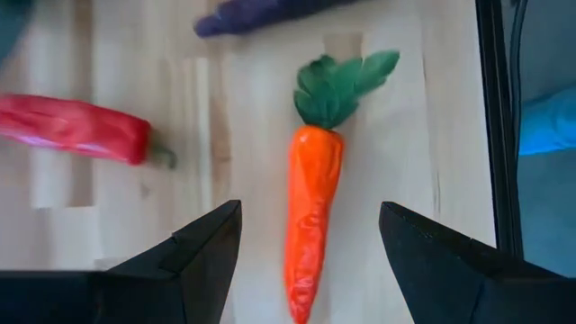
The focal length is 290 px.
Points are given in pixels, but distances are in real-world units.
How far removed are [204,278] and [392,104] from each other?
211 millimetres

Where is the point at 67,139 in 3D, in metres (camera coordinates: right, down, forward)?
(-0.149, -0.016, 0.193)

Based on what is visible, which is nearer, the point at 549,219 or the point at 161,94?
the point at 161,94

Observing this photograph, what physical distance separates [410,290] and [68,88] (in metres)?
0.26

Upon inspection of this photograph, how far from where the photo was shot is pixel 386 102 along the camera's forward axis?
236 millimetres

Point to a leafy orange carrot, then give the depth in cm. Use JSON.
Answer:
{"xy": [310, 216], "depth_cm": 20.0}

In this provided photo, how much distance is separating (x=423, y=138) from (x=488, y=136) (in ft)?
0.19

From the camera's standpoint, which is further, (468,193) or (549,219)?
(549,219)

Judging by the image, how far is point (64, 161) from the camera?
218 millimetres

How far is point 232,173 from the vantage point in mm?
225

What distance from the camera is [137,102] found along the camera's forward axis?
0.734 feet

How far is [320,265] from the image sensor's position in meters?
0.21

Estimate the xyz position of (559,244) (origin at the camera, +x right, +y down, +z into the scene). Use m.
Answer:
(0.982, 0.291, 1.052)

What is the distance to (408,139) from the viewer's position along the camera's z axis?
236 millimetres

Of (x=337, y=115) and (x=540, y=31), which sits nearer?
(x=337, y=115)

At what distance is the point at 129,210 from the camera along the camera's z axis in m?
0.22

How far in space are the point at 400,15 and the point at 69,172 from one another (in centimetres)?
29.0

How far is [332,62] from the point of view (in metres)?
0.23
